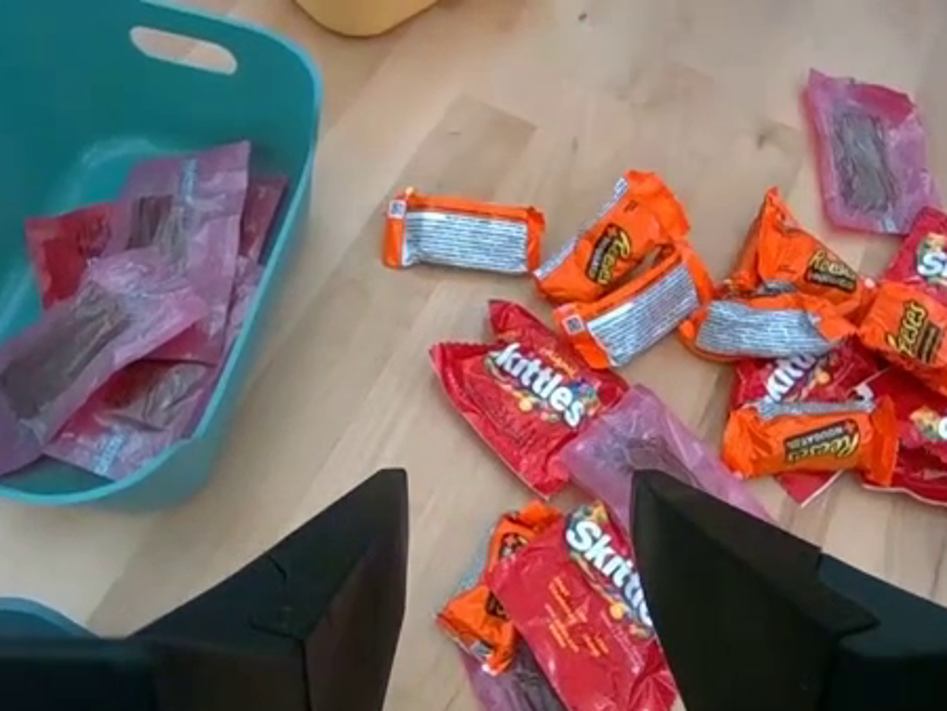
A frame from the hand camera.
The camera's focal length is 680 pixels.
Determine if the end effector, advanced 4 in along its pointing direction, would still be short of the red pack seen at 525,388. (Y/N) Y.
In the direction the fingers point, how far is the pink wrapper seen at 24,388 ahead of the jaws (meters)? 0.166
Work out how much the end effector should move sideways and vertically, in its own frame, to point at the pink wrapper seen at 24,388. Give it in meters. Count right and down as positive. -0.195, 0.042
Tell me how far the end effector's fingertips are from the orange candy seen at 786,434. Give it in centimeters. 22.5
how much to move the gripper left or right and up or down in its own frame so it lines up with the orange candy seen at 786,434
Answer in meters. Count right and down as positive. 0.128, 0.066
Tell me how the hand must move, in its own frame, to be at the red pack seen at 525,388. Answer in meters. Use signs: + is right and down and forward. 0.015, 0.049, 0.187
